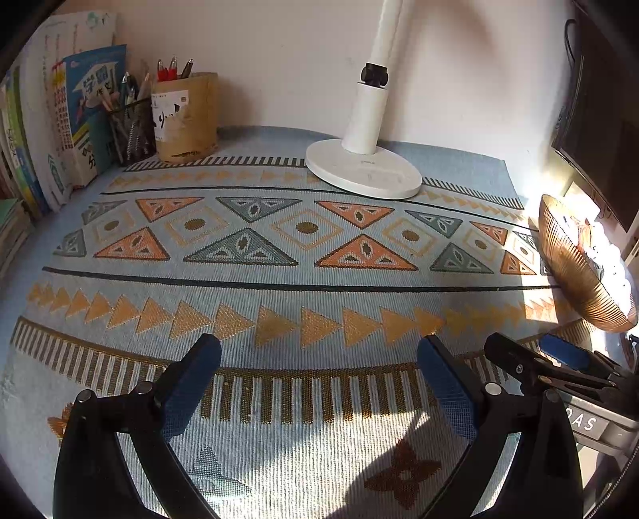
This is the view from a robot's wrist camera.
Of the spot at <435, 236> and the spot at <451, 296>, the one sitting further away is the spot at <435, 236>.
The distance from the camera to the spot at <438, 98> is 29.9 cm.
Between the spot at <282, 207> and the spot at <452, 166>, the object deeper in the scene is the spot at <452, 166>.
Seen from the camera, the spot at <415, 176> lies at a depth of 28.6 cm.
The camera depth at the spot at <240, 388> is 11.2 cm.
The spot at <435, 236> and the spot at <282, 207> are 15.4 cm apart.
A string stretched from the spot at <451, 296> to the spot at <415, 176> would measure 18.0 cm.
